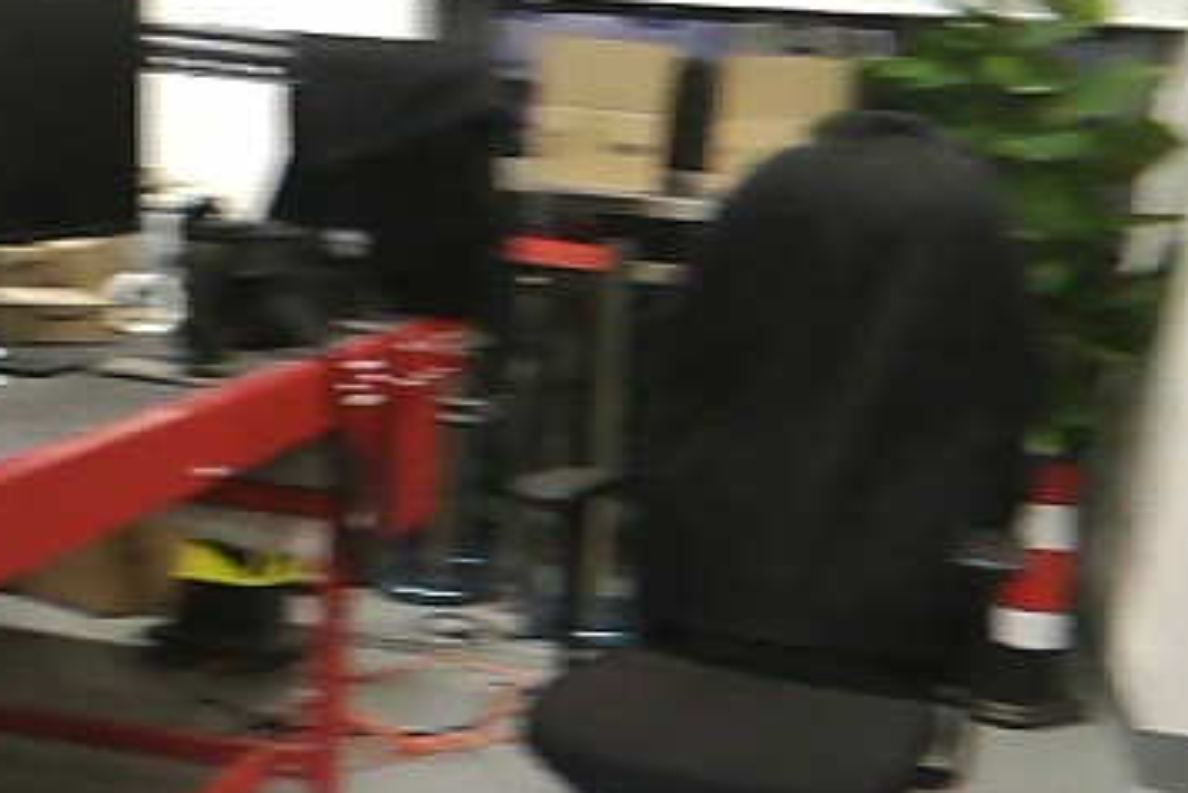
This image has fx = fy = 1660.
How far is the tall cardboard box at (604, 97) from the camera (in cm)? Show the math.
Real span ≈ 27.7 cm
Edge pixels: (595, 188), (610, 42)
Apparent span = √((610 - 595)² + (188 - 42)²) = 147 px
Distance = focal length × real span / apparent span = 1660 × 27.7 / 147 = 312.8 cm
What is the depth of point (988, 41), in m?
3.086
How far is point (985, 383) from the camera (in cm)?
216.6
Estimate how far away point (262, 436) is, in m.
2.113
